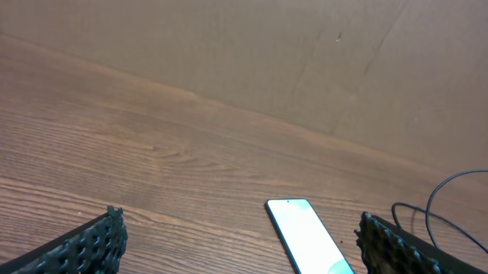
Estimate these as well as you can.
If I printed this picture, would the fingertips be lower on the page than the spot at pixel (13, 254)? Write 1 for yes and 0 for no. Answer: 0
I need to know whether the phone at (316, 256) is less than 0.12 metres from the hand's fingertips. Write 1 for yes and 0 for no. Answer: 0
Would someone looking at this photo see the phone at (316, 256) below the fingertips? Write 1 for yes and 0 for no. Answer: 1
